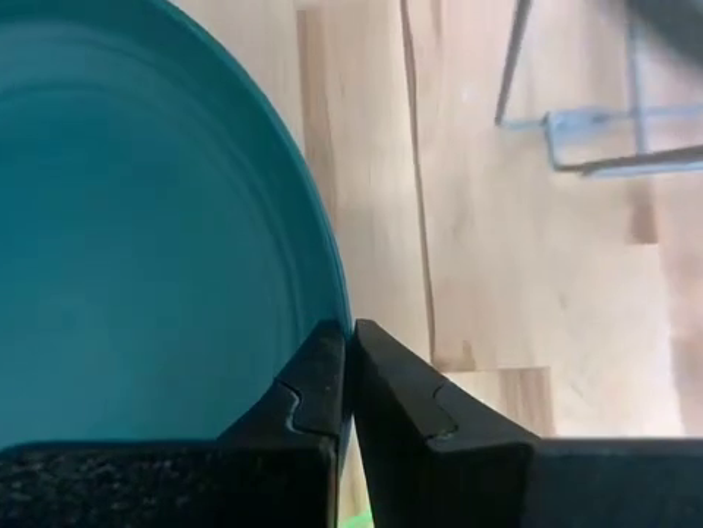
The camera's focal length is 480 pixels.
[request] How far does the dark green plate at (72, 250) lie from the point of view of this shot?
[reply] Maybe 132 mm.
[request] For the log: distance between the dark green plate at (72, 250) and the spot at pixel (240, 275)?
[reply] approx 53 mm
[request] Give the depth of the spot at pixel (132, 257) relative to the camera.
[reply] 129 mm from the camera.
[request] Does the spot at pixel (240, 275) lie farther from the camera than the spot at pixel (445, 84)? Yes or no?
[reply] No
